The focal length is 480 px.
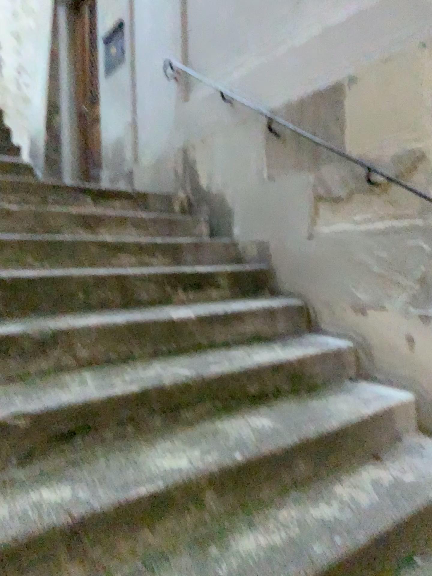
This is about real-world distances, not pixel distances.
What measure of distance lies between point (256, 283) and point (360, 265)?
69cm

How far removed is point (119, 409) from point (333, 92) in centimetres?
168

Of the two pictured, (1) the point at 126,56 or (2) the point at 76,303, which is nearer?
(2) the point at 76,303

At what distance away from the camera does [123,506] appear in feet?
3.83

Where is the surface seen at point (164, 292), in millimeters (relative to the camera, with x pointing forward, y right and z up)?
(2299, -243, -52)

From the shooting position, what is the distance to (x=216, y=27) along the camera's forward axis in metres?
3.13

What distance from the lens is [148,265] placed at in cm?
245

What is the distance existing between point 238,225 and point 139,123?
1540 millimetres

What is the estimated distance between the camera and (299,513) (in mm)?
1320

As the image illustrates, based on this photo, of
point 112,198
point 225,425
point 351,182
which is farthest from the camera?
point 112,198

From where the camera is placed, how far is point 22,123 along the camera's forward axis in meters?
3.70

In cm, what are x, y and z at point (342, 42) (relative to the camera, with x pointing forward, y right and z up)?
(218, 58, 108)

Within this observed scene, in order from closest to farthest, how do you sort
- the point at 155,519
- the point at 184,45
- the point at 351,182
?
the point at 155,519, the point at 351,182, the point at 184,45

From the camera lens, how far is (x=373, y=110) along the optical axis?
79.8 inches

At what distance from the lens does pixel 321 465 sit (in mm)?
1562

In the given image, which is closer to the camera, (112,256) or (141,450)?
(141,450)

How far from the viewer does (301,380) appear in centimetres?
195

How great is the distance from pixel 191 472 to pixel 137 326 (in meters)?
0.72

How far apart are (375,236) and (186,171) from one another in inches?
64.4

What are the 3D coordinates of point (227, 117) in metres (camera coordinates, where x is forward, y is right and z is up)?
(2.92, 0.07, 1.00)

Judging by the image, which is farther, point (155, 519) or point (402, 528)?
point (402, 528)

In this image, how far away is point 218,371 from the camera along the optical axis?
1710 millimetres

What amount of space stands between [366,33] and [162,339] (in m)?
1.57
